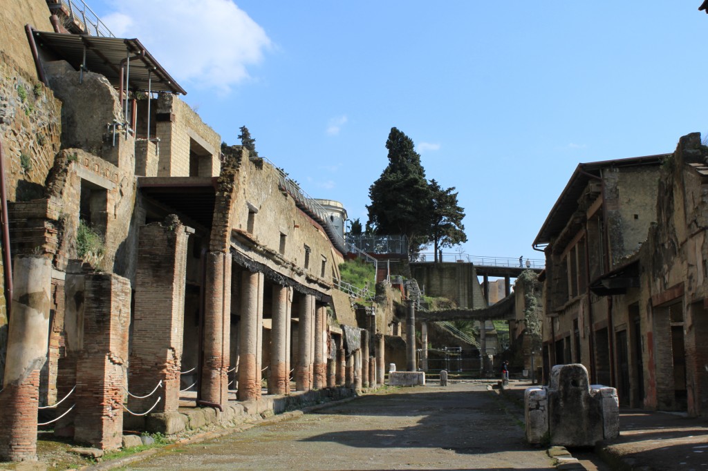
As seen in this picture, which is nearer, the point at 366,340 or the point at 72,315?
the point at 72,315

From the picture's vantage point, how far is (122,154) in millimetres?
16734

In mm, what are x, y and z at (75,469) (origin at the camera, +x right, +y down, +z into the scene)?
(-3054, 2569, 8445)

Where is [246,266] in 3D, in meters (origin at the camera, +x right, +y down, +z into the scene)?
(-2.27, 0.67, 16.27)

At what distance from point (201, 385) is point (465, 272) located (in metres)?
46.9

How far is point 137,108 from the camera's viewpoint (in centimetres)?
2041

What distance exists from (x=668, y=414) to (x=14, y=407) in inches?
451

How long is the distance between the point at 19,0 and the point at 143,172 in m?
5.25

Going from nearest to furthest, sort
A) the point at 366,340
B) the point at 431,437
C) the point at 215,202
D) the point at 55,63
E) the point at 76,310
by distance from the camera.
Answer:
the point at 76,310
the point at 431,437
the point at 215,202
the point at 55,63
the point at 366,340

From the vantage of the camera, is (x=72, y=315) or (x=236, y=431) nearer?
(x=72, y=315)

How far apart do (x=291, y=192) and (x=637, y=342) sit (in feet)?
66.2

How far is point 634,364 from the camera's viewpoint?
56.6ft

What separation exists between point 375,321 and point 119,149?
22040 millimetres

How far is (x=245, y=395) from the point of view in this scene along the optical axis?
1633 cm

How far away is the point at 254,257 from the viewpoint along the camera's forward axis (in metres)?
16.6

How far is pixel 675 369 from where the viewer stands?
729 inches

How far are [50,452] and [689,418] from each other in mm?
9761

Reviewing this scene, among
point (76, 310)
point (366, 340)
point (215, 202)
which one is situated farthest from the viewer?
point (366, 340)

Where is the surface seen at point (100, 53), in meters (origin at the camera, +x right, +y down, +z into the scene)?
(-6.27, -4.51, 19.05)

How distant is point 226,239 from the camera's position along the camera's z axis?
14648mm

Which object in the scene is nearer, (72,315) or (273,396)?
(72,315)

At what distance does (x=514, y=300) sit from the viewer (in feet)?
158

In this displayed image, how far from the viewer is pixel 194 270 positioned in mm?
19375
